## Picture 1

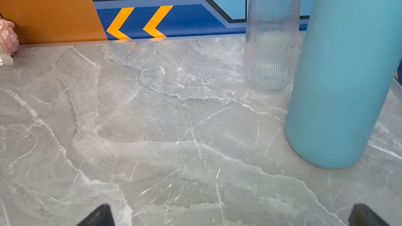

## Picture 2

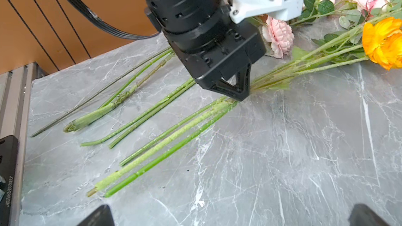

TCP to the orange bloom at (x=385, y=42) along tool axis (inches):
10.6
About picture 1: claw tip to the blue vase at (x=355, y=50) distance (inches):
6.2
